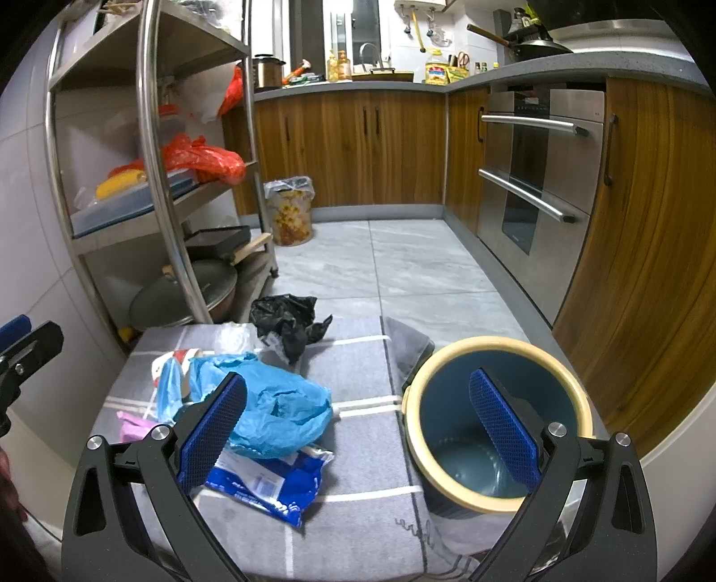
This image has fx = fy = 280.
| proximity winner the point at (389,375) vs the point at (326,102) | point at (389,375) |
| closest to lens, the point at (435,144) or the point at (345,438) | point at (345,438) |
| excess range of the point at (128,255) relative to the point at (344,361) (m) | 0.232 |
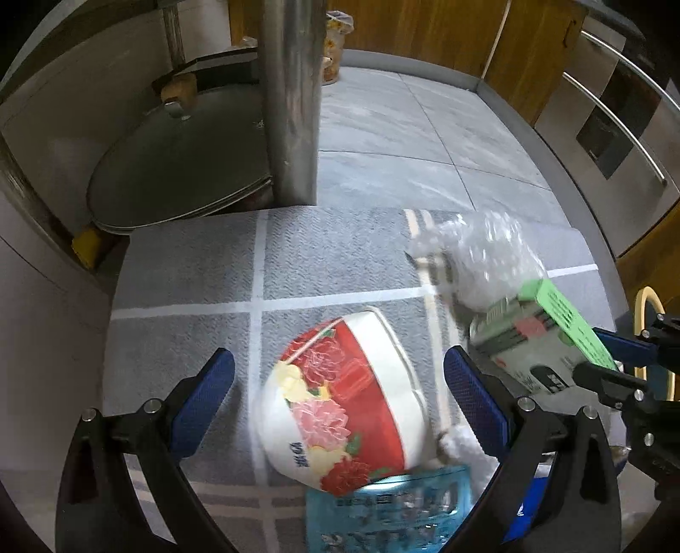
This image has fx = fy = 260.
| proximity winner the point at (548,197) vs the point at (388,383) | point at (388,383) |
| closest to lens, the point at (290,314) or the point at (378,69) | point at (290,314) |
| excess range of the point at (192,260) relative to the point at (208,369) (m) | 0.079 |
